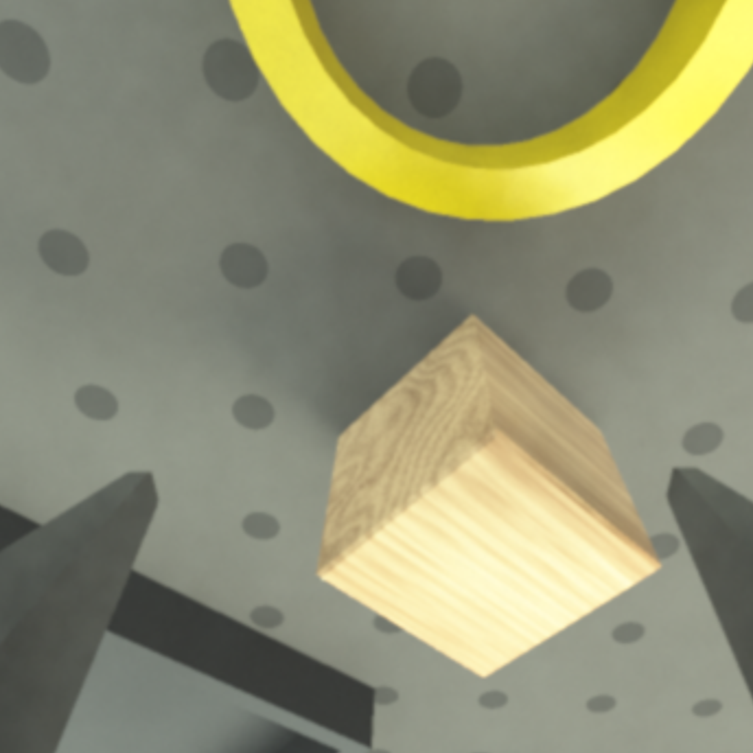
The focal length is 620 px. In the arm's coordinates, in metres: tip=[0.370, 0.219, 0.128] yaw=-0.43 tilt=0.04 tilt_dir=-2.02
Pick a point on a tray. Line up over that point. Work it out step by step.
Tray: pixel (130, 727)
Going straight down, the gripper lands at: (412, 370)
Offset right in the picture ≈ -0.113 m
Offset up in the picture ≈ -0.159 m
Picture right, in the arm's axes = (cos(yaw), sin(yaw)) = (cos(-0.43), sin(-0.43)) = (0.909, -0.417)
Picture up, in the arm's axes = (-sin(yaw), cos(yaw)) = (0.417, 0.909)
Move = offset right × picture right + offset up × picture up = -0.113 × (0.909, -0.417) + (-0.159) × (0.417, 0.909) = (-0.169, -0.097) m
Goal = tip + move = (0.370, 0.219) + (-0.169, -0.097) = (0.201, 0.122) m
Distance to move = √((-0.169)² + (-0.097)²) = 0.195 m
Lined up to begin with (within 0.02 m)? 0.195 ≥ 0.02, so no
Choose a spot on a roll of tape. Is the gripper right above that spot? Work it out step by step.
Roll of tape: pixel (583, 152)
Going straight down, the gripper lands at: (412, 370)
Offset right in the picture ≈ 0.032 m
Offset up in the picture ≈ 0.060 m
Picture right, in the arm's axes = (cos(yaw), sin(yaw)) = (cos(-0.43), sin(-0.43)) = (0.909, -0.417)
Picture up, in the arm's axes = (-sin(yaw), cos(yaw)) = (0.417, 0.909)
Move = offset right × picture right + offset up × picture up = 0.032 × (0.909, -0.417) + 0.060 × (0.417, 0.909) = (0.054, 0.041) m
Goal = tip + move = (0.370, 0.219) + (0.054, 0.041) = (0.424, 0.260) m
Distance to move = √(0.054² + 0.041²) = 0.068 m
Lined up (within 0.02 m)? 0.068 ≥ 0.02, so no
